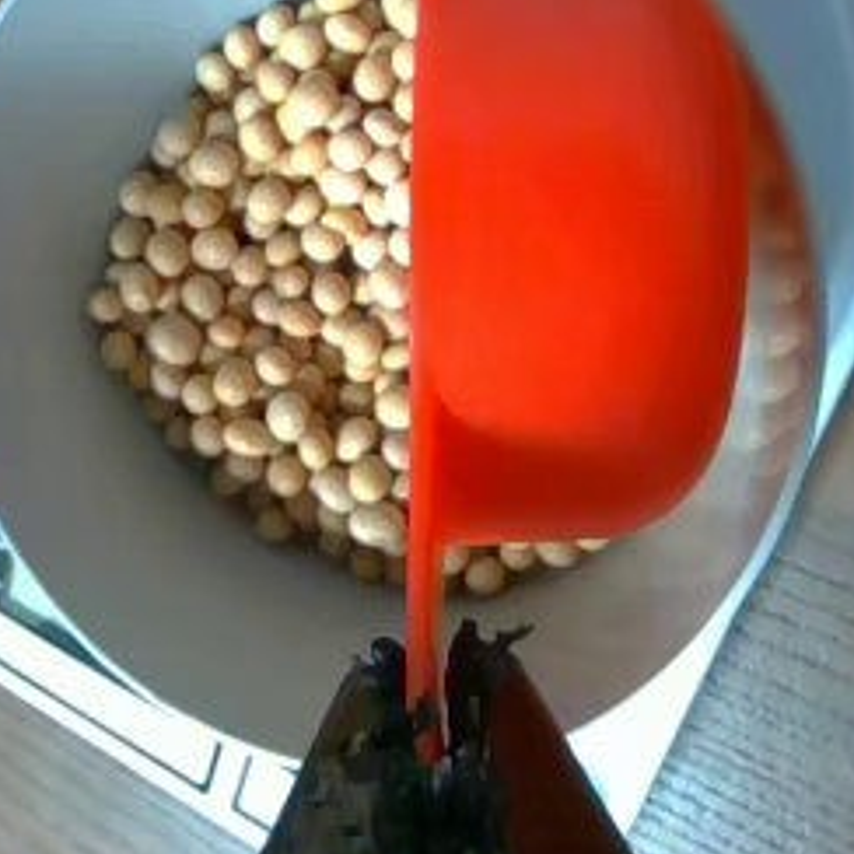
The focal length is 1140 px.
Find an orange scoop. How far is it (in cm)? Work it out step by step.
Position in the image: (579, 85)
Endpoints: (414, 316), (740, 320)
Apparent size = √((740 - 414)² + (320 - 316)²) = 326 px
Real size ≈ 2.6 cm
Distance from the camera = focal length × real size / apparent size = 1140 × 2.6 / 326 = 9.1 cm
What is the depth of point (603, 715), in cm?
13.0
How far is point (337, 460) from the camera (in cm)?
17.8
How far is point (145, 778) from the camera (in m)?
0.268
